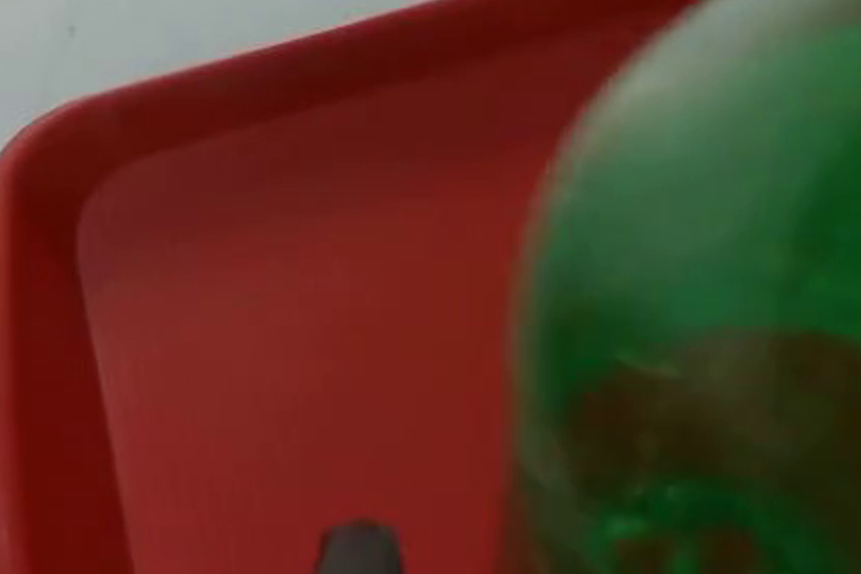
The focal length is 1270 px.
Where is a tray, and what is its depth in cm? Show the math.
Pixel: (218, 345)
Edge pixels: (13, 144), (506, 362)
Apparent size = √((506 − 13)² + (362 − 144)²) = 539 px
Real size ≈ 11.5 cm
Distance from the camera = focal length × real size / apparent size = 1270 × 11.5 / 539 = 27.1 cm
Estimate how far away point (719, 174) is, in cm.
37.8
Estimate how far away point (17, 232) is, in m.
0.27
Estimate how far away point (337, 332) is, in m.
0.26
